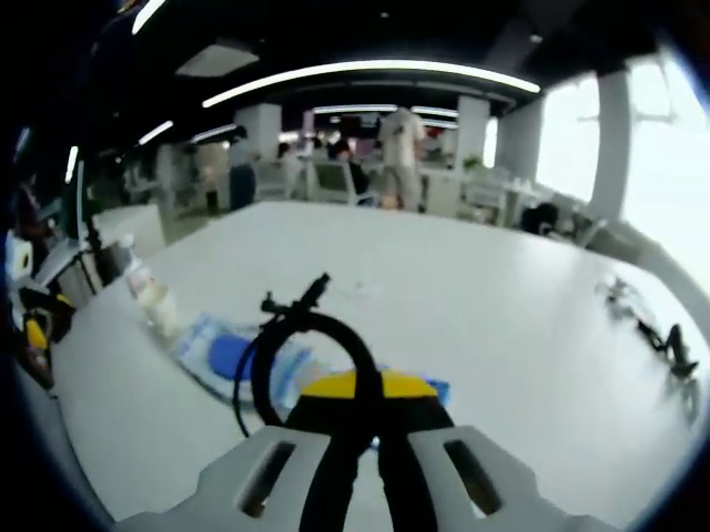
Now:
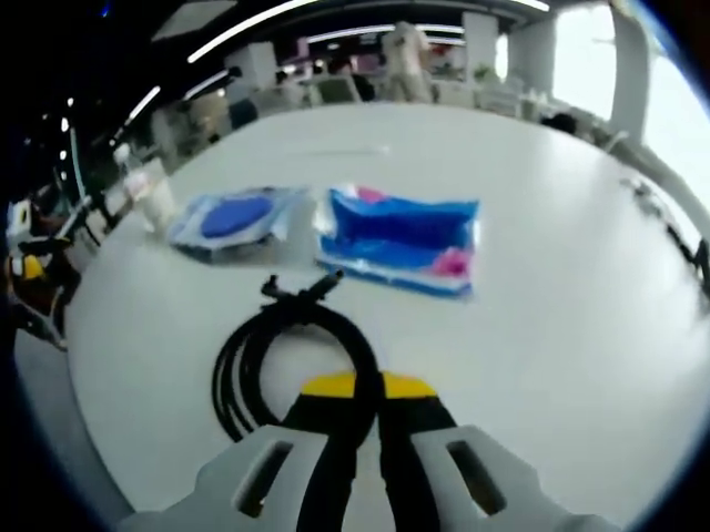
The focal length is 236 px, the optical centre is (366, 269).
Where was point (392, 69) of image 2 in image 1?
[387, 157]
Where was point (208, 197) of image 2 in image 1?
[211, 321]
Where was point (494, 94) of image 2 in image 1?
[480, 185]
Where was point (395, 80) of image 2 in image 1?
[388, 170]
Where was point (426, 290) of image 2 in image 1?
hidden
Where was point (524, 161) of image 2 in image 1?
[501, 300]
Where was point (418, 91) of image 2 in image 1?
[409, 183]
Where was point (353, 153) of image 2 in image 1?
[345, 294]
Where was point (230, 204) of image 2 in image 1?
[233, 339]
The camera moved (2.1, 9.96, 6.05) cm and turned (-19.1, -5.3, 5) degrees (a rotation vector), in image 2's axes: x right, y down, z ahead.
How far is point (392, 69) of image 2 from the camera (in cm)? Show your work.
Match in image 1: (387, 157)
Lens distortion: too large to triangulate
Depth ≈ 174.9 cm
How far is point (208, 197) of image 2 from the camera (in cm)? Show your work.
Match in image 1: (211, 321)
Lens distortion: too large to triangulate
Depth ≈ 28.0 cm
